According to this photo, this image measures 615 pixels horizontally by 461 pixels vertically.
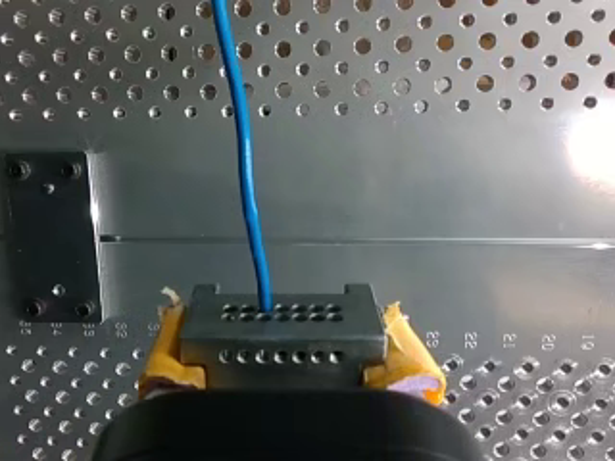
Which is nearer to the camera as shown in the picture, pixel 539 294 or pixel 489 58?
pixel 489 58

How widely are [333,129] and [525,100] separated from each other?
3.74 inches

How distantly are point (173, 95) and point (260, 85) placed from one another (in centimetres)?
4.8

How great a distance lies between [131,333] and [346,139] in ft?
0.550

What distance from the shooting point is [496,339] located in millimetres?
321

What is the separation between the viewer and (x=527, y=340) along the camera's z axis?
1.050ft

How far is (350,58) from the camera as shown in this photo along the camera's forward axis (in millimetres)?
297

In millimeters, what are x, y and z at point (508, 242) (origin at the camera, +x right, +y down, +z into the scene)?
(105, 7, 311)

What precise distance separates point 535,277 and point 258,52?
0.186 meters

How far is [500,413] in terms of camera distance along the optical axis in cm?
33.3

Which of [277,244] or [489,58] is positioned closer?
[489,58]

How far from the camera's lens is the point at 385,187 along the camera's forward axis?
309 millimetres

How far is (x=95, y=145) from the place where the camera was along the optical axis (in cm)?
31.4

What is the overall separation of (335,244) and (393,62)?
98 mm

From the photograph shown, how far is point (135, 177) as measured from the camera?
0.317 metres

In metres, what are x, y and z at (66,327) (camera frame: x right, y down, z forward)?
(-0.144, 0.058, 0.337)

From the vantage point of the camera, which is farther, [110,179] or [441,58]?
[110,179]

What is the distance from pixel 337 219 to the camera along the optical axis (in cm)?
31.4

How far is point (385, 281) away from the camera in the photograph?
31.9 cm

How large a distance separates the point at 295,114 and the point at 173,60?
0.069 meters

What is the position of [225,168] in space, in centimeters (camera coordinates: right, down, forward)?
(-4.4, -3.4, 31.2)
